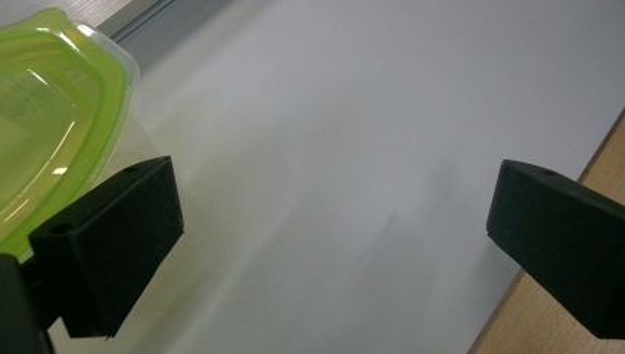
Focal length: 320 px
- the spot at [468, 257] z distance from camera: 11.6 cm
- closest between the spot at [339, 105] and the spot at [532, 328]: The spot at [532, 328]
- range delta the spot at [323, 313] minus the spot at [563, 191]: 4.7 cm
- the spot at [361, 136] depth value: 14.6 cm
- sensor-to-spot at [419, 50] distance: 16.4 cm
